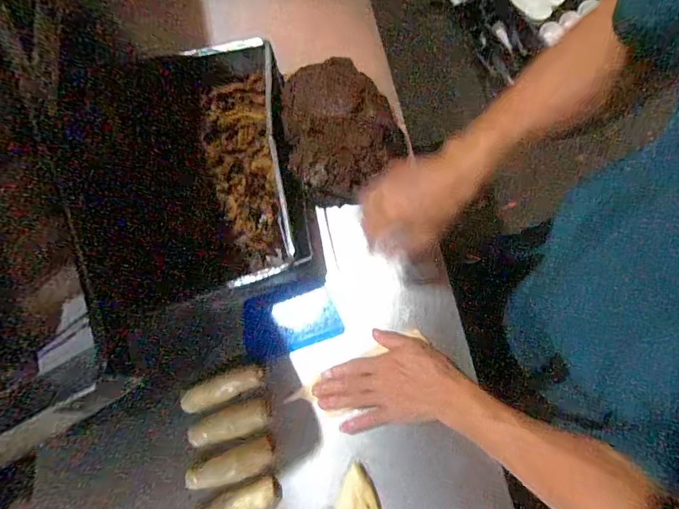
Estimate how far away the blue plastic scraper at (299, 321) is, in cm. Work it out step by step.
Edges: (242, 342), (336, 306)
Real size ≈ 13.2 cm
Size in the image = sqrt((336 - 242)^2 + (342 - 306)^2) = 101 px
Focal length ≈ 400 px
Depth = focal length * real size / size in the image = 400 * 13.2 / 101 = 52.3 cm
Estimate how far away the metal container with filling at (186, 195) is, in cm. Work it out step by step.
Edges: (116, 56), (169, 305)
Real size ≈ 34.1 cm
Size in the image = sqrt((169 - 116)^2 + (305 - 56)^2) = 255 px
Depth = focal length * real size / size in the image = 400 * 34.1 / 255 = 53.5 cm
